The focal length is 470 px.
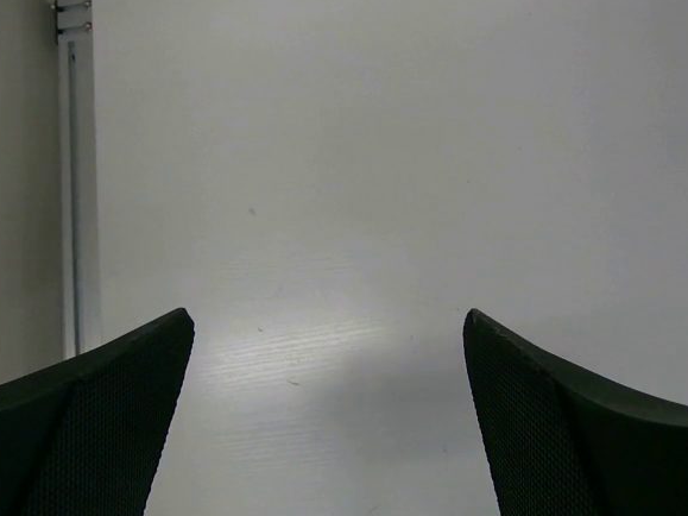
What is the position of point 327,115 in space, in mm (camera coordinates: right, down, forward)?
(-17, -145, 478)

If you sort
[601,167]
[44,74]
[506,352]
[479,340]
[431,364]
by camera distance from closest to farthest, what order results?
[506,352] < [479,340] < [431,364] < [601,167] < [44,74]

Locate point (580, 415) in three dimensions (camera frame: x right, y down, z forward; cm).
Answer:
(3.8, 2.5, 7.3)

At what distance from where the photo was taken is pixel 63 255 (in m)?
0.468

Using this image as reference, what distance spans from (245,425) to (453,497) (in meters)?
0.192

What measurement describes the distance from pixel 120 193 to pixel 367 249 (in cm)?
25.2

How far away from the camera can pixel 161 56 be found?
49.7 cm

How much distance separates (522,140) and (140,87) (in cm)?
39.8

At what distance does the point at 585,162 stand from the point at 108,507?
1.603ft

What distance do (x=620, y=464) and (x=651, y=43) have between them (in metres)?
0.575

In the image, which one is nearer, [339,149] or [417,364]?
[417,364]

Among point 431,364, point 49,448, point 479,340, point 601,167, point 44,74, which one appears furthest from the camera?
point 44,74

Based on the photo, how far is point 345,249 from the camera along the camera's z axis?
446mm

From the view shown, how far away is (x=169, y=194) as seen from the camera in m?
0.462

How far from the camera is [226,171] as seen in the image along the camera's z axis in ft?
1.528

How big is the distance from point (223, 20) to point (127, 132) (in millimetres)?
161

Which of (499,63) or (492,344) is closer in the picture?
(492,344)

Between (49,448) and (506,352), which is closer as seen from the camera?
(49,448)

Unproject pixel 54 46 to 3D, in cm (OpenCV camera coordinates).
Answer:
(-33.7, -24.5, 53.9)

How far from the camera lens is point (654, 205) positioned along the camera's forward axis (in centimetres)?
45.1

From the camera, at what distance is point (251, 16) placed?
50.7 cm

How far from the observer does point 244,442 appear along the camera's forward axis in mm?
410

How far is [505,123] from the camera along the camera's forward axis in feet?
1.550
